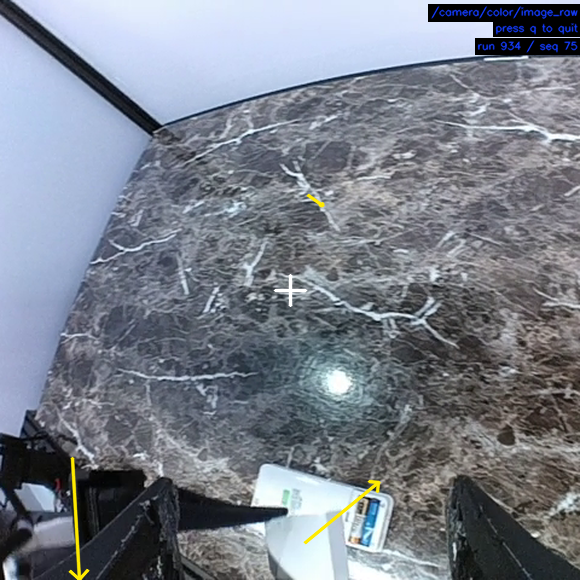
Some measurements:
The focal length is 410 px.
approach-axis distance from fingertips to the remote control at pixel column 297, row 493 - 17.8 cm
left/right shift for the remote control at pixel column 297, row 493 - 1.3 cm to the left
